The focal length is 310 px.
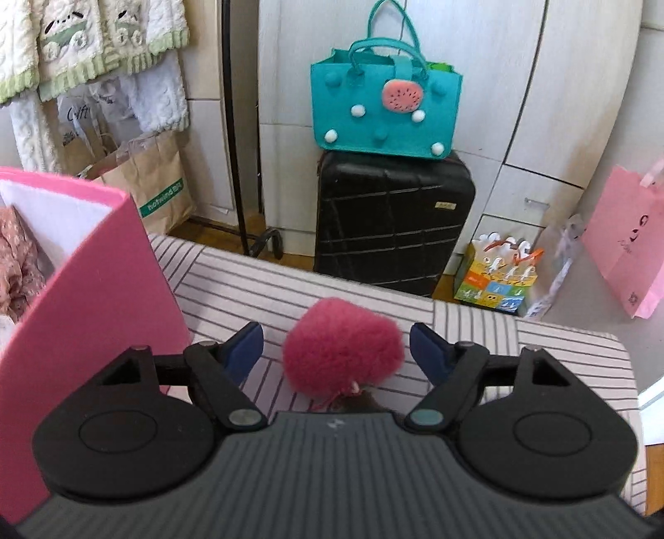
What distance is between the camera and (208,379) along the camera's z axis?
7.5cm

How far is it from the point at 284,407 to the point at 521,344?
17.5 centimetres

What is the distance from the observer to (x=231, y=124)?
584mm

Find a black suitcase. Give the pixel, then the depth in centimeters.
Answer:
(390,224), 69.3 centimeters

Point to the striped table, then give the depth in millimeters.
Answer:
(577, 350), 193 millimeters

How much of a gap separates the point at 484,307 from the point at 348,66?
89.0cm

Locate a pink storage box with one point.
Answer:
(87,282)

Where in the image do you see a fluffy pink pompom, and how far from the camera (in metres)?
[342, 345], 0.148 metres

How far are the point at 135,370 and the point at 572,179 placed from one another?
109.1cm

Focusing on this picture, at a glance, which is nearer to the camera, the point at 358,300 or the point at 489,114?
the point at 358,300

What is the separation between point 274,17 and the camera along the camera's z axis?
582mm

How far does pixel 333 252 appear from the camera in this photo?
77.3 cm

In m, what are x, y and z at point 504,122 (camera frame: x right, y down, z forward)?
(0.457, -0.361, 0.688)

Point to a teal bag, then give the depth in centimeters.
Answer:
(384, 110), 56.4 centimeters

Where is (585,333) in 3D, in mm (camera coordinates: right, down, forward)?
(228, 70, 205)

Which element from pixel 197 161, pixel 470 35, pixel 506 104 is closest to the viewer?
pixel 470 35

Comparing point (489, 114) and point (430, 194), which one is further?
point (489, 114)

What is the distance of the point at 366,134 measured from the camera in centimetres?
60.9

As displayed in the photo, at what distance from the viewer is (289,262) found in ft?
3.698

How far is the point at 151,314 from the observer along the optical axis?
130 millimetres

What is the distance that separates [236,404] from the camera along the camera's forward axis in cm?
6.5

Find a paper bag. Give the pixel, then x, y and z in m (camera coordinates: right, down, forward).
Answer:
(145, 183), at (-0.562, -0.219, 0.785)

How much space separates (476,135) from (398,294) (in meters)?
0.710
